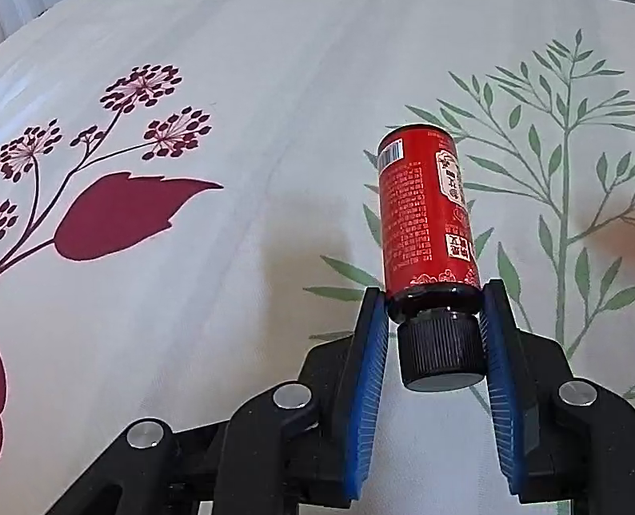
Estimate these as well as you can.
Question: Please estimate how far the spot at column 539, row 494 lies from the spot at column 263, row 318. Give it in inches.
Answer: approximately 4.7 inches

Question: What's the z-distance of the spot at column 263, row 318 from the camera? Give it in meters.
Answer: approximately 0.171 meters

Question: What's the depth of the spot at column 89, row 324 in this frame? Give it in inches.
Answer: approximately 7.1 inches

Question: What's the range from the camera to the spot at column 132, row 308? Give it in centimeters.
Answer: approximately 18.1 centimeters

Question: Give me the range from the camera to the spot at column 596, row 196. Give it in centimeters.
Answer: approximately 18.0 centimeters

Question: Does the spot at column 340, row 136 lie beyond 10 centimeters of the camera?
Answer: yep

